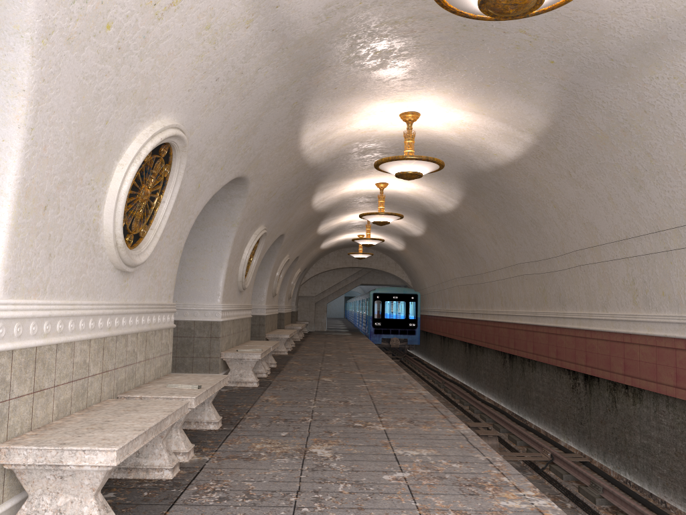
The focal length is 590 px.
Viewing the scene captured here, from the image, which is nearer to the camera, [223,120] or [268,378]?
[223,120]

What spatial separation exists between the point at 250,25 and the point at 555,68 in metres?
3.37

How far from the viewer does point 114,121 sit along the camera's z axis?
3.78 metres

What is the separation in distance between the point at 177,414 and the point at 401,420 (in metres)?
3.11

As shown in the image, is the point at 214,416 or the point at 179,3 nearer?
the point at 179,3

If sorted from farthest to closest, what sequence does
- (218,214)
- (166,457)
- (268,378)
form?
(268,378) > (218,214) > (166,457)

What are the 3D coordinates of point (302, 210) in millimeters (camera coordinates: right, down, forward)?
(-896, -1030, 13140)

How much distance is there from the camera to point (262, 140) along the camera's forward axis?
23.0 feet

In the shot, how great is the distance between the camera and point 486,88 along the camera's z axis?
23.8ft

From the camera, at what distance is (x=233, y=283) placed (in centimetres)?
980

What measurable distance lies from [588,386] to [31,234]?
27.7 ft

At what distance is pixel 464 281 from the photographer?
17.0m

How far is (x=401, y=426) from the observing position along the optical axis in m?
6.23

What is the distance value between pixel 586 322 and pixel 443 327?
463 inches

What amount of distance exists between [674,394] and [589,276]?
2502 millimetres

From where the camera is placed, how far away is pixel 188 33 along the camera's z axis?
3964 millimetres

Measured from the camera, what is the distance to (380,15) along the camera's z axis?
17.9 ft

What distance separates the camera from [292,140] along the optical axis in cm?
793

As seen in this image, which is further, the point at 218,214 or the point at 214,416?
the point at 218,214

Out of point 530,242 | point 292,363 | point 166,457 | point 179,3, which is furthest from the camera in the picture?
point 292,363

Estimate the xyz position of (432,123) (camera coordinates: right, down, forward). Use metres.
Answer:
(1.34, -2.00, 8.91)

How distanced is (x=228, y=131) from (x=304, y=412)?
3.27m

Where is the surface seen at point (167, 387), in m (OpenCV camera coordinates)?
(-1.51, 1.12, 5.12)
